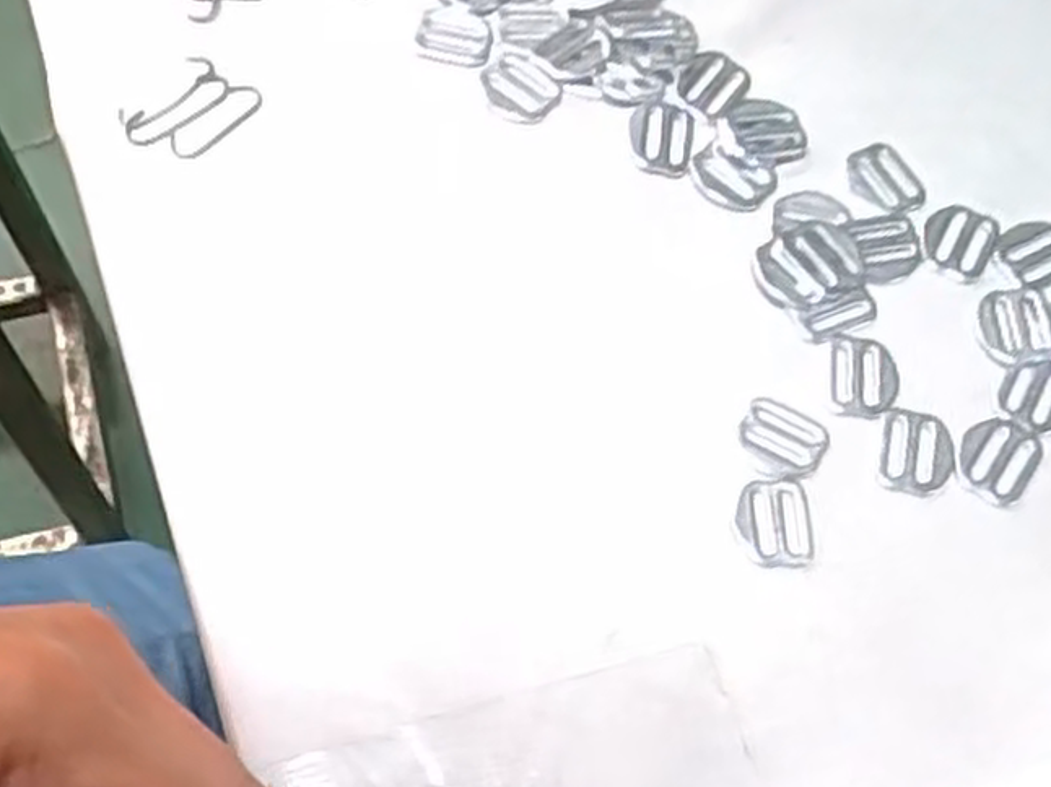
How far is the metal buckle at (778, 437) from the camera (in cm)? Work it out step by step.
Edge pixels: (742, 418), (822, 460)
Actual span: about 2.8 cm
Span in pixels = sqrt((822 - 742)^2 + (460 - 418)^2) = 90 px
Focal length: about 1180 px
Depth = focal length * actual span / span in pixels = 1180 * 2.8 / 90 = 36.7 cm
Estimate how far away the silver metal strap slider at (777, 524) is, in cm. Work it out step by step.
Edge pixels: (777, 481), (777, 567)
Actual span: about 2.6 cm
Span in pixels = 567 - 481 = 86 px
Depth = focal length * actual span / span in pixels = 1180 * 2.6 / 86 = 35.7 cm
